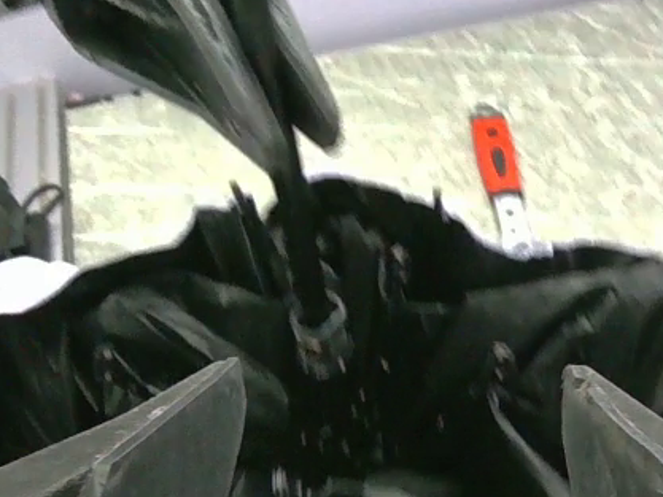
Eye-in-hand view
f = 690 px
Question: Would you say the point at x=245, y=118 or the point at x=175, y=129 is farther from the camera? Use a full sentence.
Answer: From the camera's viewpoint, the farther of the point at x=245, y=118 and the point at x=175, y=129 is the point at x=175, y=129.

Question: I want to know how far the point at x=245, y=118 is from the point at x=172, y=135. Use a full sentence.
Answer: A string stretched from the point at x=245, y=118 to the point at x=172, y=135 would measure 576mm.

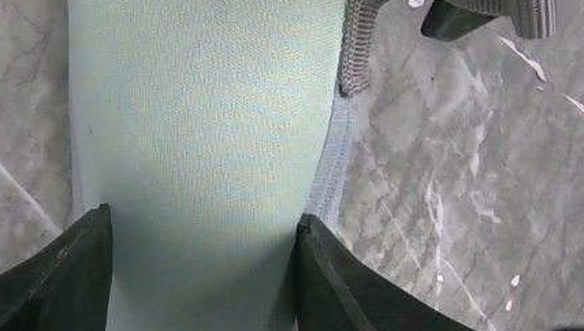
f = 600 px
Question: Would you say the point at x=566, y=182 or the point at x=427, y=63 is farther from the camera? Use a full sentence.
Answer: From the camera's viewpoint, the farther of the point at x=566, y=182 and the point at x=427, y=63 is the point at x=566, y=182.

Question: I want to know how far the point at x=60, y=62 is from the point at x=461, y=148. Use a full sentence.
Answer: A string stretched from the point at x=60, y=62 to the point at x=461, y=148 would measure 143mm.

